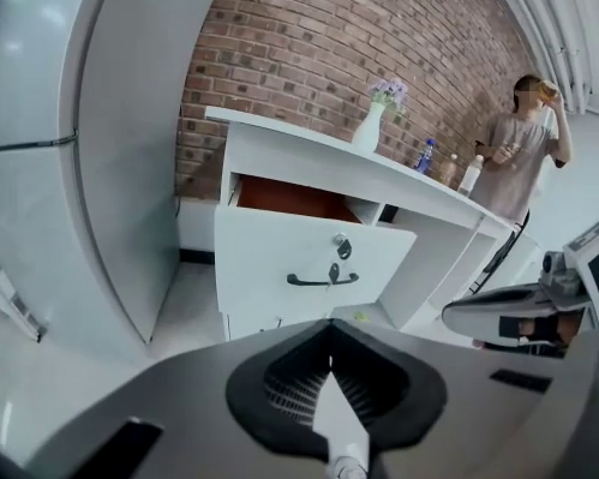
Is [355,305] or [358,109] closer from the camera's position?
[358,109]

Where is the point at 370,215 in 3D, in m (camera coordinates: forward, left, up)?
(0.392, -0.162, 0.055)

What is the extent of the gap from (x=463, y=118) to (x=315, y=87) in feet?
3.19

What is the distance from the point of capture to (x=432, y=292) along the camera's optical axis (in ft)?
2.18

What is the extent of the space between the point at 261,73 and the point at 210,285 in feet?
3.15

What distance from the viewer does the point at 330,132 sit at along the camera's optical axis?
2.409 ft

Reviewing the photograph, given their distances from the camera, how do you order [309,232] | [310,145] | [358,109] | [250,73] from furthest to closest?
1. [358,109]
2. [250,73]
3. [310,145]
4. [309,232]

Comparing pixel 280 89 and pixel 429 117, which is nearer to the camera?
pixel 280 89

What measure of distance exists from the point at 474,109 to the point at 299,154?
4.508ft

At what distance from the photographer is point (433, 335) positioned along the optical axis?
0.81m

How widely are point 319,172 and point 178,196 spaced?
2.543 feet

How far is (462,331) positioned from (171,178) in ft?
3.04

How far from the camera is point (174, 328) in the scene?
645 mm

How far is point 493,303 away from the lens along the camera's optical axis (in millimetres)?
92

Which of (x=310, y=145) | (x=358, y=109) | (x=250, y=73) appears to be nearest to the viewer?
(x=310, y=145)

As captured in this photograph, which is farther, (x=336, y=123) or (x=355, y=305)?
(x=355, y=305)

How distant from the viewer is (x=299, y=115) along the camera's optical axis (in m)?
0.68

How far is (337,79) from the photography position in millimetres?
600

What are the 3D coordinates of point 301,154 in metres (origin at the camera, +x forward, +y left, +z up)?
(0.273, -0.001, 0.136)

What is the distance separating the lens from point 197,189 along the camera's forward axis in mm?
787

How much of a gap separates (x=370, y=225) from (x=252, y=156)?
0.28 m

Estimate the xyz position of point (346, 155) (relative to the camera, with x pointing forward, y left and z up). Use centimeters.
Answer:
(28.2, -7.7, 14.4)

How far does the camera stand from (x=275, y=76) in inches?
22.54
